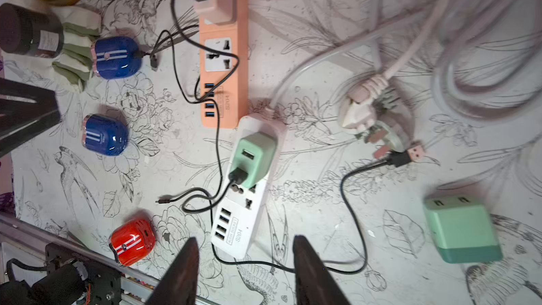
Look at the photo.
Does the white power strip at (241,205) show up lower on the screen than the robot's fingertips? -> no
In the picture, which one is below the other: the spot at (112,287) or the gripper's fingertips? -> the spot at (112,287)
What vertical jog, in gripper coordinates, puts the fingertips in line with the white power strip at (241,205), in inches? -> down by 4.5
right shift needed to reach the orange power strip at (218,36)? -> no
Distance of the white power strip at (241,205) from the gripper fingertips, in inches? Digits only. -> 6.9
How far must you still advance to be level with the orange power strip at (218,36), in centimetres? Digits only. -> 20.6
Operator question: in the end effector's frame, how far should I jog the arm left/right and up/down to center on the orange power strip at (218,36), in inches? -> left by 1.3, up by 2.0
